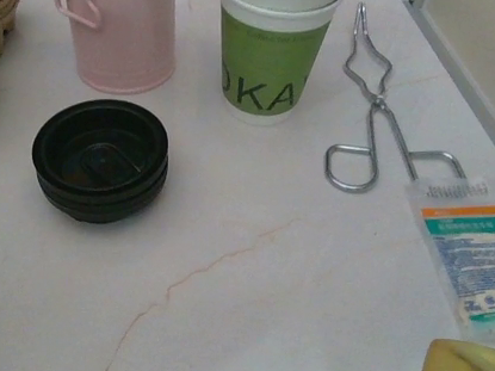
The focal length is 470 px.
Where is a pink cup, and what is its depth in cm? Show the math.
Location: (119, 5)
Edge pixels: (61, 11), (174, 11)
Span in pixels = 174 - 61 = 113 px
Physical span ≈ 9.0 cm
Depth = focal length * physical span / span in pixels = 470 * 9.0 / 113 = 37.4 cm
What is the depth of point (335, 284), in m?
0.299
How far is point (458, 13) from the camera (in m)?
0.533
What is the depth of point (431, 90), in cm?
42.8
